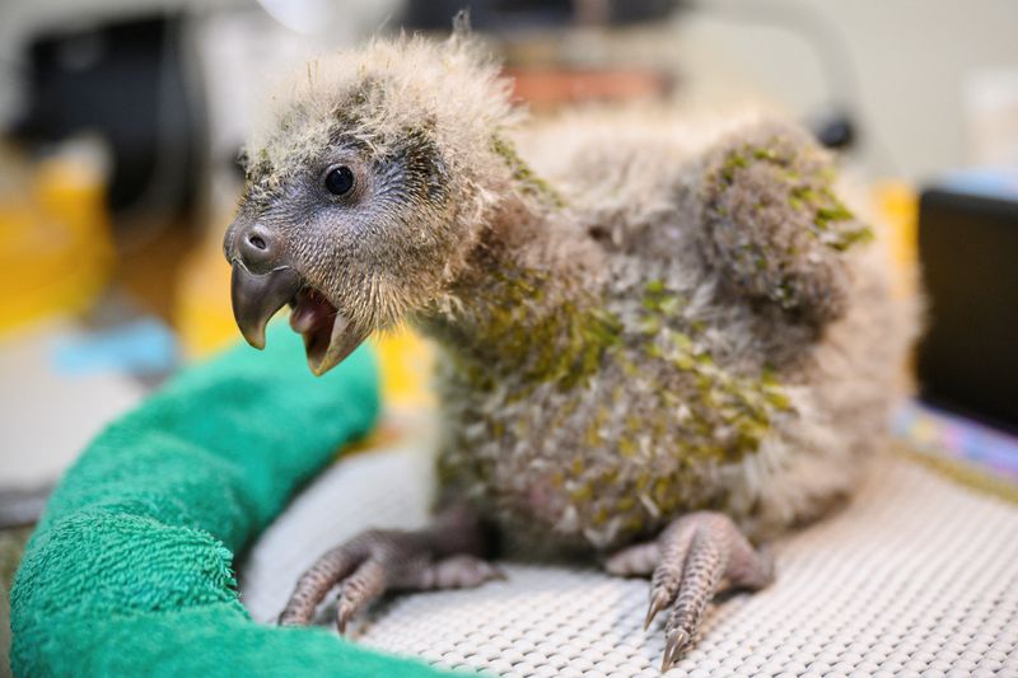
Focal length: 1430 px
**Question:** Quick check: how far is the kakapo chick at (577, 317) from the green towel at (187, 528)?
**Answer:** 6.4 in

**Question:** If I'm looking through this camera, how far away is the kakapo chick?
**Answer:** 21.3 in

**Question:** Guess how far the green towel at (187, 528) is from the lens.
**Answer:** 19.7 in

